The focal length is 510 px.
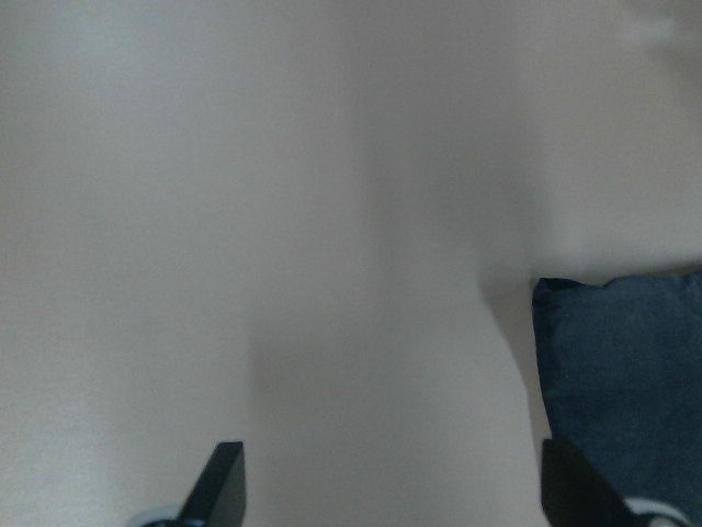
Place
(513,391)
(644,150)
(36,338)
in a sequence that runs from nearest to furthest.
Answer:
(36,338)
(513,391)
(644,150)

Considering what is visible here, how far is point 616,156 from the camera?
325 mm

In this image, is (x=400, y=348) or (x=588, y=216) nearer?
(x=400, y=348)

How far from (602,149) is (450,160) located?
0.10 metres

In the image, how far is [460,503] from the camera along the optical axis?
25.2cm

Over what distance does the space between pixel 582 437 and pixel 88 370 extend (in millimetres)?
249

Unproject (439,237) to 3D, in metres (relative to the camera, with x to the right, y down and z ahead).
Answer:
(0.050, -0.016, 0.289)

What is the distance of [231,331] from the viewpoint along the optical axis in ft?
0.83

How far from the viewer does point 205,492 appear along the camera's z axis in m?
0.11

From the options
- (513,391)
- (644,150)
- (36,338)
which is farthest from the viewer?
(644,150)

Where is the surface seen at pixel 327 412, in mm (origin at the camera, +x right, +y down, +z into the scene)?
(-12, 72, 253)

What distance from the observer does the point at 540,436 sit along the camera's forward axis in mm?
268

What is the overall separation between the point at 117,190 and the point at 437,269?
6.85 inches

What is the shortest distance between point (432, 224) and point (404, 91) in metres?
0.09

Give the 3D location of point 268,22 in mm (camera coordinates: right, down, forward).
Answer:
(-50, -146, 305)

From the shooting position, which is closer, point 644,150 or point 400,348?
point 400,348

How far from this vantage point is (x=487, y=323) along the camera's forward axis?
280mm

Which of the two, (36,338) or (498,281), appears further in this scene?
(498,281)

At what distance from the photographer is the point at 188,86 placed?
0.29 metres

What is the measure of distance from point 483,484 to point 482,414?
34 millimetres

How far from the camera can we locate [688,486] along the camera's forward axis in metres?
0.27

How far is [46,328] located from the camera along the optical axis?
0.787 ft

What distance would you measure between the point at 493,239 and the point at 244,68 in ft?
0.57
